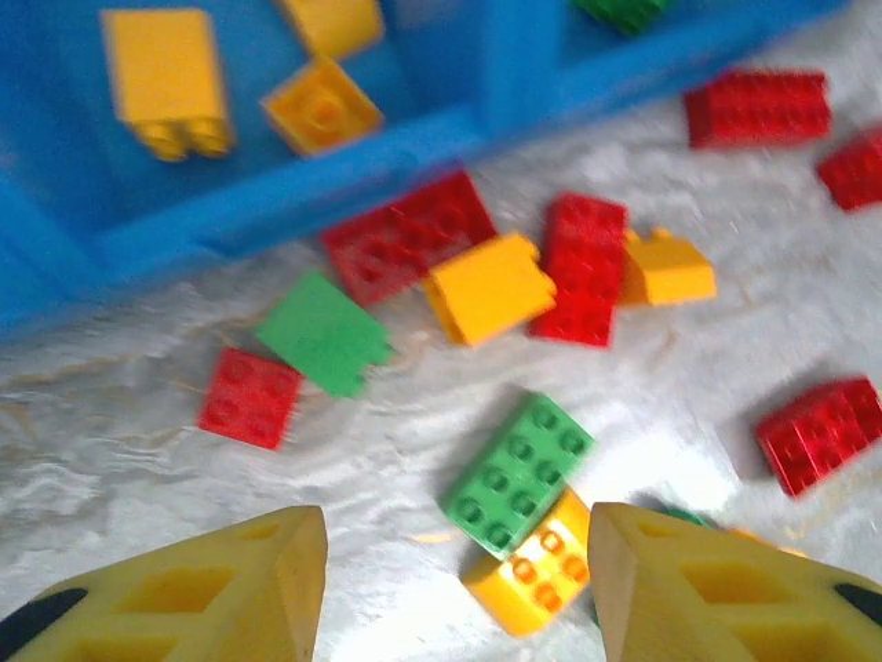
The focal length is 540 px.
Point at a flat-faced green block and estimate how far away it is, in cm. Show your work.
Pixel: (323, 333)
Edge pixels: (282, 300), (366, 370)
Apparent size = sqrt((366 - 282)**2 + (370 - 300)**2) = 109 px
True size ~ 3.9 cm
Distance = focal length * true size / apparent size = 540 * 3.9 / 109 = 19.3 cm
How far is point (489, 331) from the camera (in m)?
0.207
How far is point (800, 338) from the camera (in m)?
0.271
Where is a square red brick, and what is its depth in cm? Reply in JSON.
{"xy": [411, 247], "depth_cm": 21.5}
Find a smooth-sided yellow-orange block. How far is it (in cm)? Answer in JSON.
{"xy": [484, 287], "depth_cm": 20.7}
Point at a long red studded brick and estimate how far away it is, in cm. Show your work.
Pixel: (578, 261)
Edge pixels: (571, 342), (591, 197)
Apparent size = sqrt((591 - 571)**2 + (342 - 197)**2) = 146 px
True size ~ 6.3 cm
Distance = focal length * true size / apparent size = 540 * 6.3 / 146 = 23.3 cm
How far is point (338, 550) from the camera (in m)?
0.224
